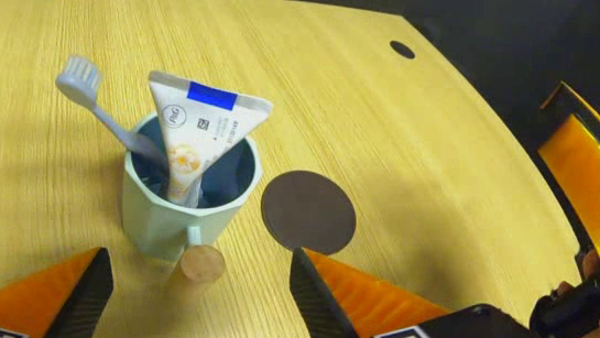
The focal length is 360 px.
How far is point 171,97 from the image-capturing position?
136 millimetres

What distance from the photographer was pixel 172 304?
0.731 feet

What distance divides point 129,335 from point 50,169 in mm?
160

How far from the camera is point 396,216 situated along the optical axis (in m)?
0.354

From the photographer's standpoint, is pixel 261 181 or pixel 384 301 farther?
pixel 261 181

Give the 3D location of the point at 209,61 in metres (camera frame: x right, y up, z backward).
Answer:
(-0.103, 0.144, -0.385)

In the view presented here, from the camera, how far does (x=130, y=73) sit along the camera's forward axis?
0.325 m

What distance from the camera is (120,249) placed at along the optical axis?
22.6cm

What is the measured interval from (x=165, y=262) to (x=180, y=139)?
0.139 meters

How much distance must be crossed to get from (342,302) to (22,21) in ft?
1.538

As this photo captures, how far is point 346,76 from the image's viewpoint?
0.462m

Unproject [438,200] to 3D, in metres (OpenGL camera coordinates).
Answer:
(0.163, -0.047, -0.390)

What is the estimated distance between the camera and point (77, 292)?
0.096 m

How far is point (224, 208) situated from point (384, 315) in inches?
4.25

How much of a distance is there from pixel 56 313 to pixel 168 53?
36.1 cm

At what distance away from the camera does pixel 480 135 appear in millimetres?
514

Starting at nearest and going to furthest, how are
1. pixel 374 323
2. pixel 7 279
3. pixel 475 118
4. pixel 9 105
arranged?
pixel 374 323, pixel 7 279, pixel 9 105, pixel 475 118

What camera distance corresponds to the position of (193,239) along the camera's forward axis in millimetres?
177

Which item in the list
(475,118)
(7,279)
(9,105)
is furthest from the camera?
(475,118)

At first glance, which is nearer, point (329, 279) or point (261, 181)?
point (329, 279)

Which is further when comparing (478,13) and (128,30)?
(478,13)

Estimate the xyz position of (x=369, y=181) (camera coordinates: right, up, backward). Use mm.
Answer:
(73, -16, -367)

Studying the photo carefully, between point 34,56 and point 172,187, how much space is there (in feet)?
0.924
